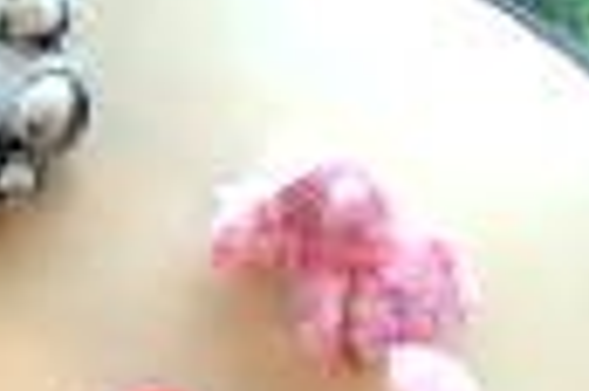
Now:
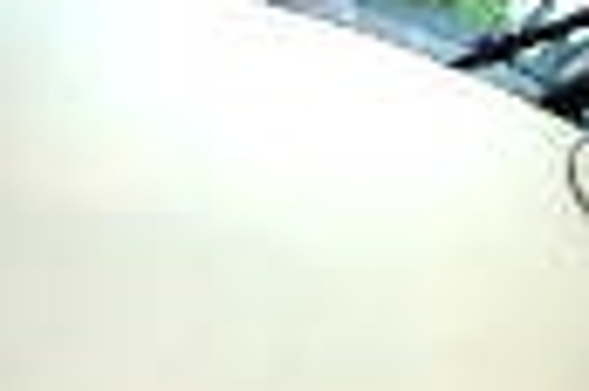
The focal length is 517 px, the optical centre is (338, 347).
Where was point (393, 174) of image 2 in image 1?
[565, 157]
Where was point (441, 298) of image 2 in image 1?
[578, 247]
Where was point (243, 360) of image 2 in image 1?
[459, 240]
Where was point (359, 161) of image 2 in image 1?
[546, 141]
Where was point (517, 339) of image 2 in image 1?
out of view
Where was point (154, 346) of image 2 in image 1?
[411, 213]
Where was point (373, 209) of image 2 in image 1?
[549, 174]
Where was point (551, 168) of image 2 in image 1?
out of view
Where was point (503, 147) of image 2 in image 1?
out of view
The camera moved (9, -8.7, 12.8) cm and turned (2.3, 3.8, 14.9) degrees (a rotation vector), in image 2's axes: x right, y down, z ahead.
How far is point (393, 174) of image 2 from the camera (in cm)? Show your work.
In image 1: (565, 157)
Lens distortion: too large to triangulate
Depth ≈ 30.5 cm
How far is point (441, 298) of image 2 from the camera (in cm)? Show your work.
In image 1: (578, 247)
Lens distortion: too large to triangulate
Depth ≈ 30.4 cm
